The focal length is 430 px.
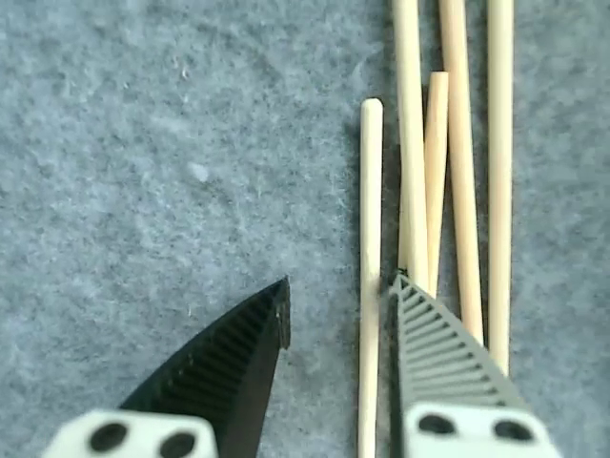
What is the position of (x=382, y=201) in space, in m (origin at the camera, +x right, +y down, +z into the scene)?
(0.022, -0.008, 0.120)

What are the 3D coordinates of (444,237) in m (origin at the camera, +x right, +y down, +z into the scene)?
(0.040, 0.002, 0.124)

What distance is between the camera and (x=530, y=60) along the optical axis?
0.110 metres

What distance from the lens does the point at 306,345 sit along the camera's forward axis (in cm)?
13.3

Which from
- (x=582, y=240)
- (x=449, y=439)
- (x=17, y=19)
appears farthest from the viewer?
(x=582, y=240)

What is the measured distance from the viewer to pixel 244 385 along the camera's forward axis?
0.092 metres

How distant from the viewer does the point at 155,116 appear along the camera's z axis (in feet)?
0.362

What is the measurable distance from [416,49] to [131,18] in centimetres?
7.0

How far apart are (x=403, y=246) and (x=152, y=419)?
76mm

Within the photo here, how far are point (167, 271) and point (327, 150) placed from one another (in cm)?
5.7

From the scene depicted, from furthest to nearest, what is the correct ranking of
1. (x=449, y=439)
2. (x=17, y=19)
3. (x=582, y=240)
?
(x=582, y=240) > (x=17, y=19) > (x=449, y=439)

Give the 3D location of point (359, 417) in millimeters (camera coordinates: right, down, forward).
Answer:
(18, 61, 140)

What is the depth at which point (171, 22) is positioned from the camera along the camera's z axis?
10.5 centimetres

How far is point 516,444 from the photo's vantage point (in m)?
0.067

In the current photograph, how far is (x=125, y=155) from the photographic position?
0.370 ft

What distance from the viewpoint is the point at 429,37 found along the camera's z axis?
108 mm

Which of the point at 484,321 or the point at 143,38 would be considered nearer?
the point at 143,38

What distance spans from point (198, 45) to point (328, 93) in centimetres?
3.4

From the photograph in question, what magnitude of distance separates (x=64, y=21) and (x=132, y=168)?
37 millimetres

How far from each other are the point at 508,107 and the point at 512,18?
21 millimetres

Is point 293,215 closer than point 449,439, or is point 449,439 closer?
point 449,439

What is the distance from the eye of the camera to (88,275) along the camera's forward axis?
0.123 metres
